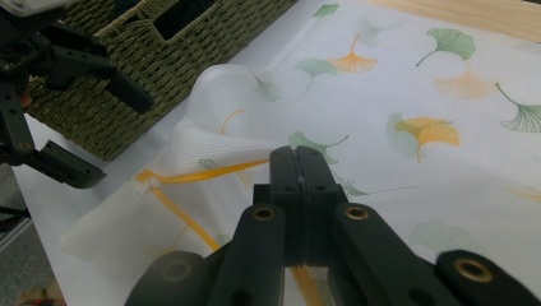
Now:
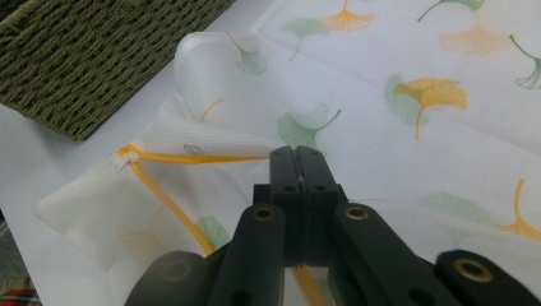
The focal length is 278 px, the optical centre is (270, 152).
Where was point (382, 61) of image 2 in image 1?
[384, 100]
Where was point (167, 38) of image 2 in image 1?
[193, 72]
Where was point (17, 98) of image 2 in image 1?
[62, 123]
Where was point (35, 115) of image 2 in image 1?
[74, 137]
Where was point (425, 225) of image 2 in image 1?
[422, 248]
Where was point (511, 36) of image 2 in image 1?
[496, 84]
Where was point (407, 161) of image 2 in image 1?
[406, 190]
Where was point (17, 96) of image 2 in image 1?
[63, 121]
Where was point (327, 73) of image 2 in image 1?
[335, 109]
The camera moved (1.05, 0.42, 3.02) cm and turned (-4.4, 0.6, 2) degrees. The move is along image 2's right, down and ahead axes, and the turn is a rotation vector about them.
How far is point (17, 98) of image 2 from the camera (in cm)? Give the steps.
Same point in image 1: (62, 123)
Lens distortion: small
Without the rotation = (62, 123) rotated by (4.4, -0.6, -2) degrees = (54, 108)
Parallax in x = 54 - 17 = 37 px
Pixels from centre = 54 - 270 = -216 px
Depth = (focal length * move right - pixels from centre * move ahead) / parallax = (278 * 1.05 - (-216) * 3.02) / 37 = (291.9 - (-652.32)) / 37 = 944.22 / 37 = 25.5 cm
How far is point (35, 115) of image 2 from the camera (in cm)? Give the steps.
Same point in image 1: (74, 137)
Lens distortion: small
Without the rotation = (74, 137) rotated by (4.4, -0.6, -2) degrees = (68, 122)
Parallax in x = 68 - 35 = 33 px
Pixels from centre = 68 - 270 = -202 px
Depth = (focal length * move right - pixels from centre * move ahead) / parallax = (278 * 1.05 - (-202) * 3.02) / 33 = (291.9 - (-610.04)) / 33 = 901.94 / 33 = 27.3 cm
